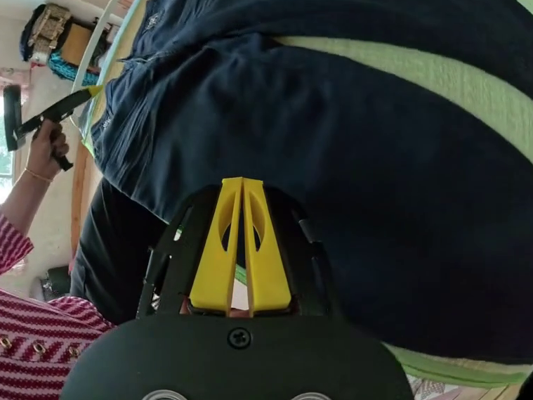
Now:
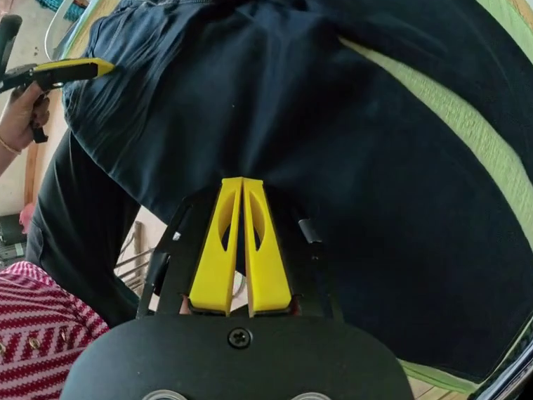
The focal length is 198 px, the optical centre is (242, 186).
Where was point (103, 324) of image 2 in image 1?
hidden
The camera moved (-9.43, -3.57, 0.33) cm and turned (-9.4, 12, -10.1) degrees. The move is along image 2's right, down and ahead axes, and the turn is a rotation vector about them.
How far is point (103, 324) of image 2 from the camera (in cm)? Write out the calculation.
In image 1: hidden, so can't triangulate
Depth by eye ≈ 24.3 cm
